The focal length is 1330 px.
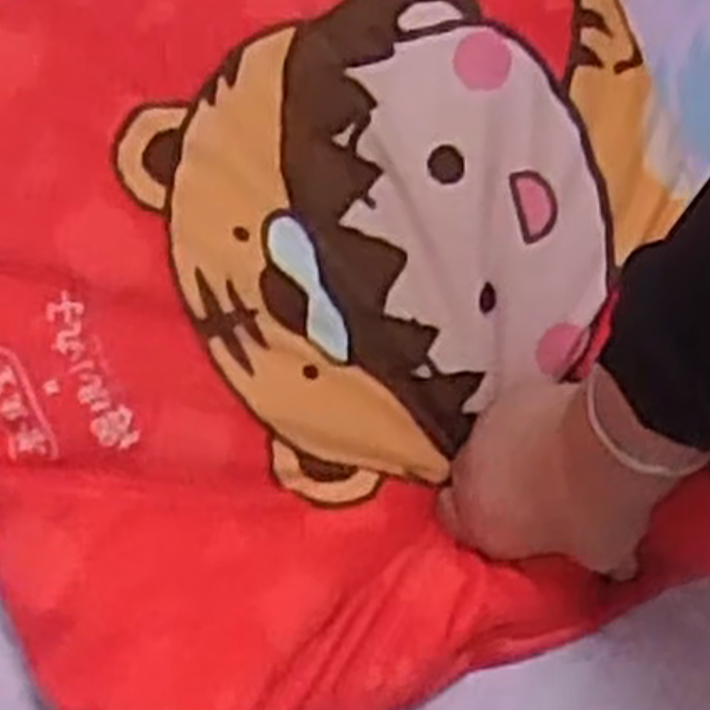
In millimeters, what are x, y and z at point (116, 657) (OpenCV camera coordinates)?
(-100, 127, 560)

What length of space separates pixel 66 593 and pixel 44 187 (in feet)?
0.574

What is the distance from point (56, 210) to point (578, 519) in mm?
266

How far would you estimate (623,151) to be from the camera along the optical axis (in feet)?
2.101

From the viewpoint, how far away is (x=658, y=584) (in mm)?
639

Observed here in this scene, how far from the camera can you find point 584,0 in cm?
64.1

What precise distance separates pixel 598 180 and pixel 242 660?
27.4cm

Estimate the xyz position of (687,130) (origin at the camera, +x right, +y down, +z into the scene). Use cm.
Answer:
(17.5, -11.8, 69.3)

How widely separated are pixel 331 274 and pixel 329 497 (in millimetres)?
101

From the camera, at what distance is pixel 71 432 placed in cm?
58.3

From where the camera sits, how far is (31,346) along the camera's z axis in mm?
586

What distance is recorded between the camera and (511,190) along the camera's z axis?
62.2cm

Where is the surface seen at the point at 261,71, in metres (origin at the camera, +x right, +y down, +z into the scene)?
(-0.043, -0.129, 0.611)

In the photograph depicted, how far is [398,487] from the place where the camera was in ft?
2.022

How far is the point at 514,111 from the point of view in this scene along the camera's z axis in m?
0.616

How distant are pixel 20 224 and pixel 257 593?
0.625 ft

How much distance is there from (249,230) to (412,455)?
5.14 inches

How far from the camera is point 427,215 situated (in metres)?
0.620
